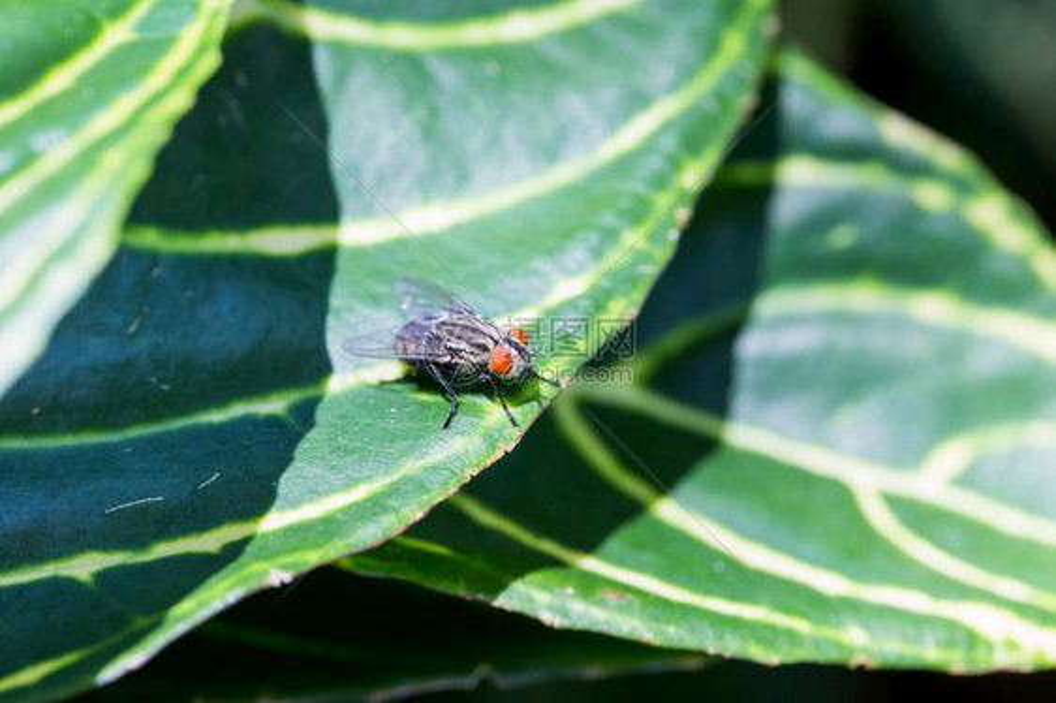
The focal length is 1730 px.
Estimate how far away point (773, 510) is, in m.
0.102
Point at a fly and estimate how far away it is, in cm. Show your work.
Location: (451, 344)
Edge pixels: (352, 339), (559, 386)
Span in the image = √((559 − 352)² + (386 − 339)²) = 212 px
True span ≈ 1.2 cm
Distance = focal length × true span / span in the image = 1730 × 1.2 / 212 = 9.8 cm
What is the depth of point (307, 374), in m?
0.089
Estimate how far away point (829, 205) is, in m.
0.114
